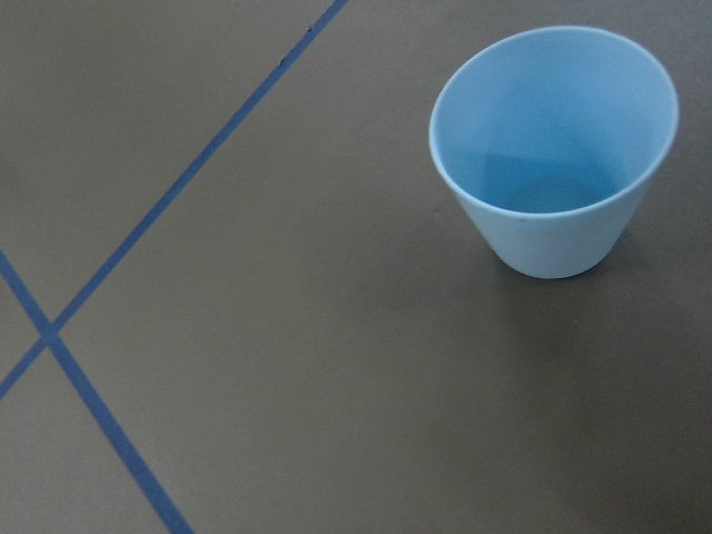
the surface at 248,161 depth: 0.33 metres
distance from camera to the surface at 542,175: 0.24 metres
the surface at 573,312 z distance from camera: 0.23 metres
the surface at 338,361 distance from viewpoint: 0.26 metres
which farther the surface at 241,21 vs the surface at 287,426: the surface at 241,21
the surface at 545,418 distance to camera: 0.22 metres
